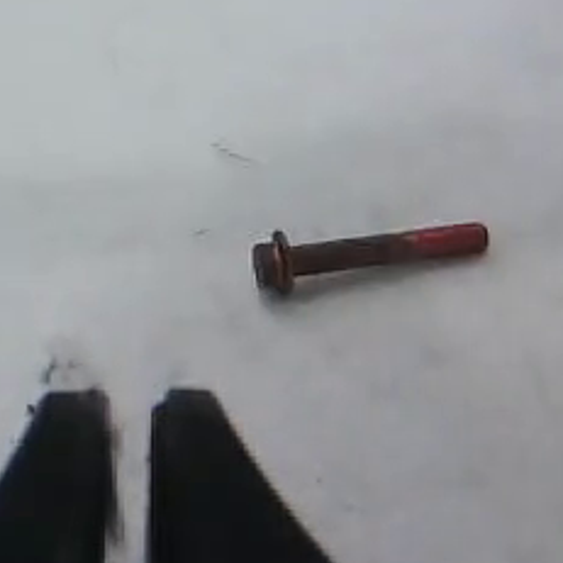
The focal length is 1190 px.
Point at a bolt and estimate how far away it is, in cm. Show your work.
Position in the image: (283, 264)
Edges: (255, 265), (476, 254)
Apparent size = sqrt((476 - 255)^2 + (265 - 254)^2) = 221 px
True size ≈ 6.9 cm
Distance = focal length * true size / apparent size = 1190 * 6.9 / 221 = 37.2 cm
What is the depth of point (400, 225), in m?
0.39
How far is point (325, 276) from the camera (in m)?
0.37
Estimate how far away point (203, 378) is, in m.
0.34
